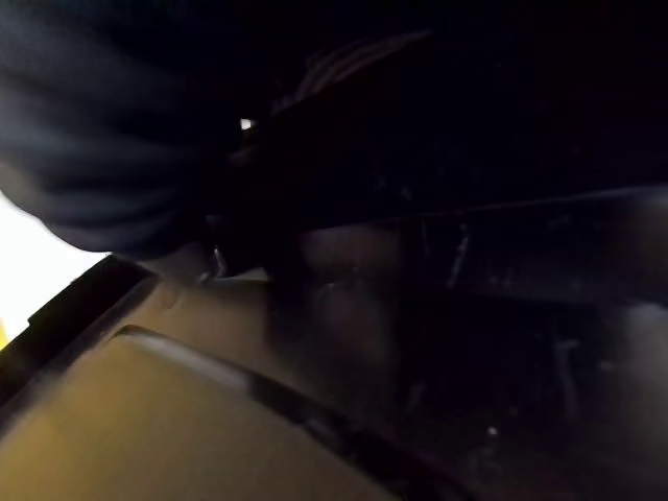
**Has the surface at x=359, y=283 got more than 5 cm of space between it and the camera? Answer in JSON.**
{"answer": true}

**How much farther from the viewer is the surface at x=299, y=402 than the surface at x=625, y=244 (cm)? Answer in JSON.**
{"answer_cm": 2.4}

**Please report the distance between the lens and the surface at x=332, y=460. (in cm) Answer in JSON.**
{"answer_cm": 6.3}

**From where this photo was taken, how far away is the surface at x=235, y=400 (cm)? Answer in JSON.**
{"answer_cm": 8.4}

